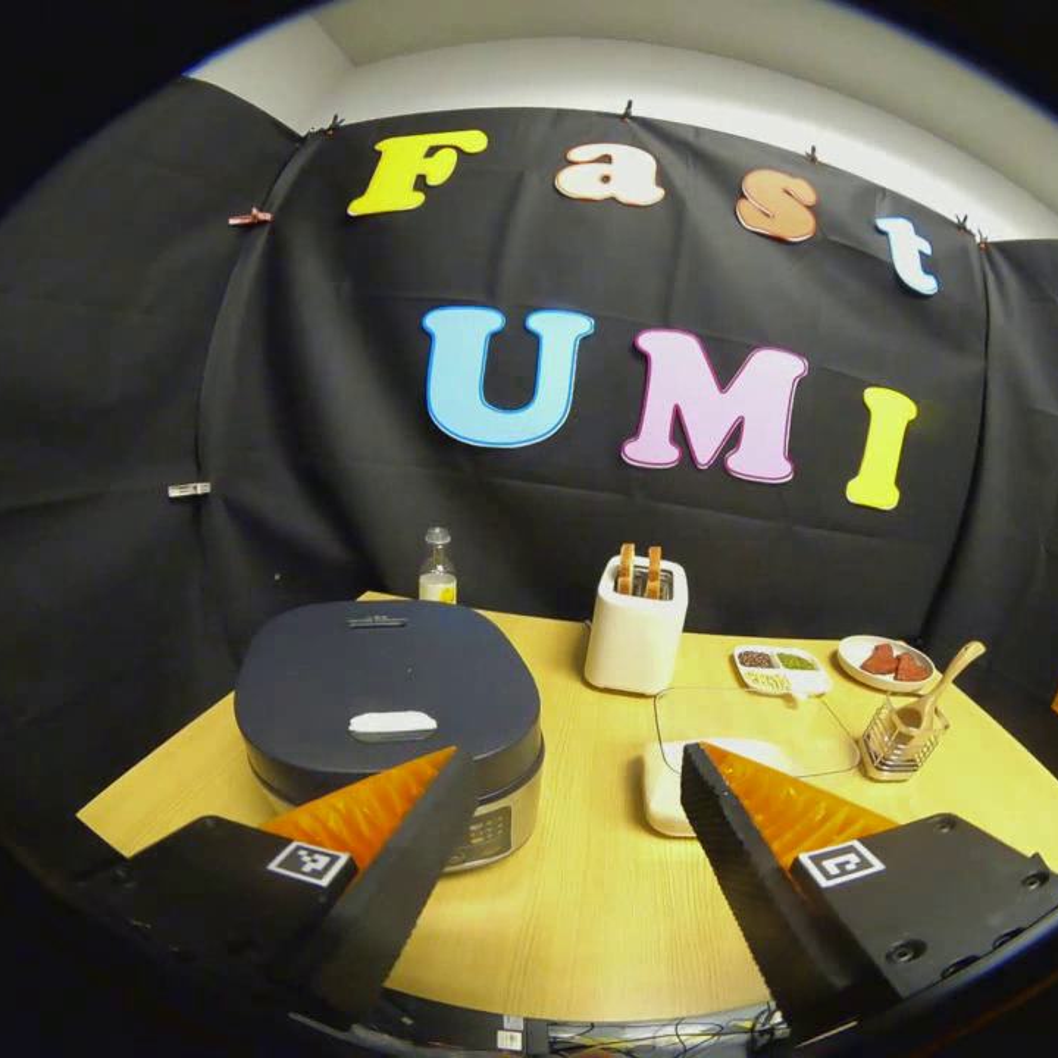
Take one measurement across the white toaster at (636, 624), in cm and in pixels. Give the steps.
True span ≈ 12.0 cm
Edge pixels: (593, 618), (681, 632)
Span in the image = √((681 − 593)² + (632 − 618)²) = 89 px
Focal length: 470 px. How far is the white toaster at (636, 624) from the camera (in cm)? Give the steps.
Depth = focal length × true span ÷ span in the image = 470 × 12.0 ÷ 89 = 63.4 cm
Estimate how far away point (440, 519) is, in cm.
86.1
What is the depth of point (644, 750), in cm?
50.6
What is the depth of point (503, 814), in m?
0.270
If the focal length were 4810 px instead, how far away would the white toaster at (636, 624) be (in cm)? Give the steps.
Depth = focal length × true span ÷ span in the image = 4810 × 12.0 ÷ 89 = 648.5 cm
